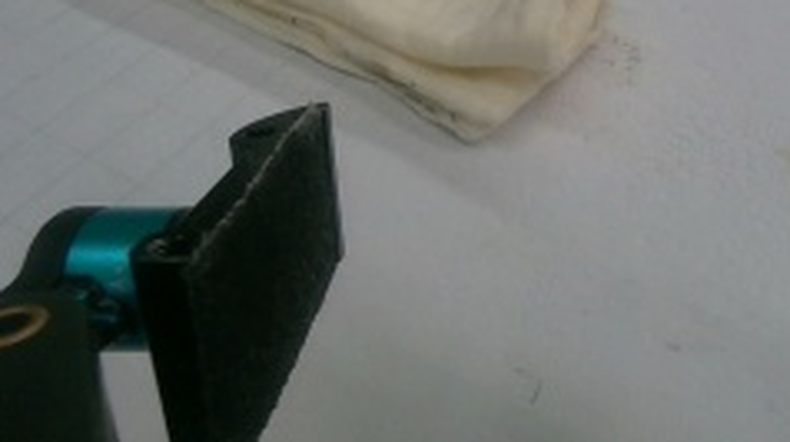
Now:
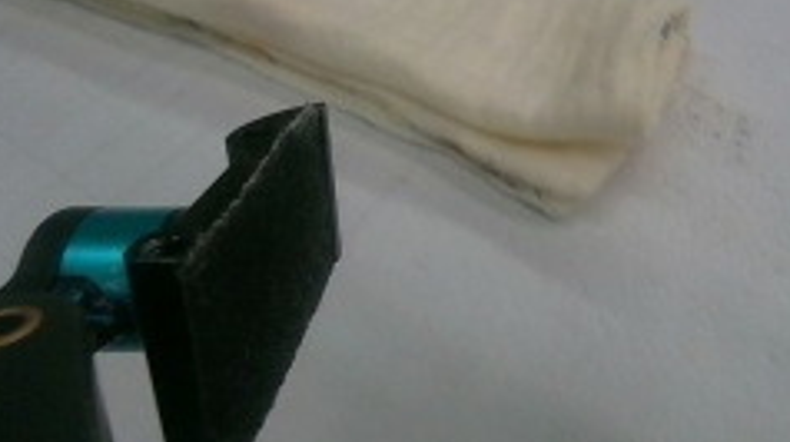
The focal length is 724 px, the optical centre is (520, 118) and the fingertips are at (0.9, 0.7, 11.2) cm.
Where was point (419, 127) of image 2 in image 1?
[352, 55]
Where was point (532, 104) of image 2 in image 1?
[455, 34]
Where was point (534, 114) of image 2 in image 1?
[454, 41]
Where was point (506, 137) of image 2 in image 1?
[428, 64]
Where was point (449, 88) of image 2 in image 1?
[379, 16]
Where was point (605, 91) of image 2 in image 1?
[518, 21]
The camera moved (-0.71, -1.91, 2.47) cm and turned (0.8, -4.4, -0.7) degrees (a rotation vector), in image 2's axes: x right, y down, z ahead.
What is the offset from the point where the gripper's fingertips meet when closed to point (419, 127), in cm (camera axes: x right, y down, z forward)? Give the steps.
Same point in image 1: (352, 55)
Lens distortion: small
With the camera's turn undone = (352, 55) rotated by (-0.8, 4.4, 0.7) degrees = (411, 64)
Shift in y = 64 − 127 = -63 px
Pixels from centre = 64 − 118 = -54 px
Depth = (focal length × move down − pixels from centre × move ahead) / shift = (724 × (-1.91) − (-54) × 2.47) / (-63) = (-1382.84 − (-133.38)) / (-63) = -1249.46 / (-63) = 19.8 cm
Right of the camera = (x − centre x) × depth / focal length = (419 − 520) × 19.8 / 724 = -2.8 cm
Down from the camera = (y − centre y) × depth / focal length = (127 − 118) × 19.8 / 724 = 0.2 cm
Offset = (right, down, depth) − fingertips = (-2.8, 0.2, 19.8) − (0.9, 0.7, 11.2) = (-3.7, -0.5, 8.6) cm
Would closing now pinch that exact spot? no
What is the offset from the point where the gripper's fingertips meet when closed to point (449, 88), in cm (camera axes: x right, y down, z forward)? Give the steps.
Same point in image 1: (379, 16)
Lens distortion: small
With the camera's turn undone = (379, 16) rotated by (-0.8, 4.4, 0.7) degrees = (437, 26)
Shift in y = 26 − 88 = -62 px
Pixels from centre = 26 − 118 = -92 px
Depth = (focal length × move down − pixels from centre × move ahead) / shift = (724 × (-1.91) − (-92) × 2.47) / (-62) = (-1382.84 − (-227.24)) / (-62) = -1155.6 / (-62) = 18.6 cm
Right of the camera = (x − centre x) × depth / focal length = (449 − 520) × 18.6 / 724 = -1.8 cm
Down from the camera = (y − centre y) × depth / focal length = (88 − 118) × 18.6 / 724 = -0.8 cm
Offset = (right, down, depth) − fingertips = (-1.8, -0.8, 18.6) − (0.9, 0.7, 11.2) = (-2.7, -1.5, 7.4) cm
Would closing now pinch that exact spot? no
